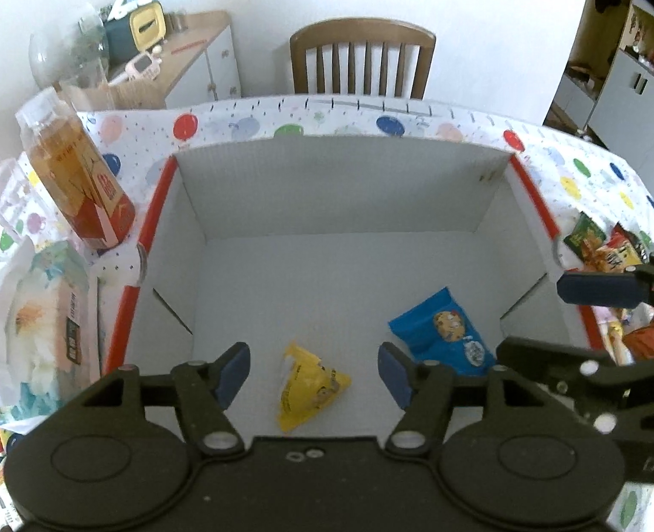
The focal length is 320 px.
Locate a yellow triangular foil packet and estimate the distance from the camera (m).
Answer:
(308, 390), 0.187 m

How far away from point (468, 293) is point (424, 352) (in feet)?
0.263

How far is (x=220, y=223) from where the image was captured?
0.901 feet

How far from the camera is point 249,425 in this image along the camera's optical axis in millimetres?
206

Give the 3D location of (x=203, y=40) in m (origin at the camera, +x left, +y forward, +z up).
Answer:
(0.312, 0.625, 0.588)

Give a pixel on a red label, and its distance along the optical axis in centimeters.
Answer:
[80, 177], 21.7 centimeters

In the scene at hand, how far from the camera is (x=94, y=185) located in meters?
0.235

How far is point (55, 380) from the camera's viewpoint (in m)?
0.143

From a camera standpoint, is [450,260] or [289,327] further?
[450,260]

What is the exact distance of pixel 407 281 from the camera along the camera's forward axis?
0.896 feet

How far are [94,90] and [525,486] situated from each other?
23.93 inches

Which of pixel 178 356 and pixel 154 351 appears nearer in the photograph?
pixel 154 351

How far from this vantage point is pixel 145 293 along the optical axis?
16.2cm

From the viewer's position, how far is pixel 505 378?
0.083 m

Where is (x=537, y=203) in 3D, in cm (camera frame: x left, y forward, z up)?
(-15.7, 19.6, 4.8)

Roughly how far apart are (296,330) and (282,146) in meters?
0.143

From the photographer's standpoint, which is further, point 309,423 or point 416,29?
point 416,29

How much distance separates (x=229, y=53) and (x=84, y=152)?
817mm

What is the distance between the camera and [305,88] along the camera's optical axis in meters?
0.801
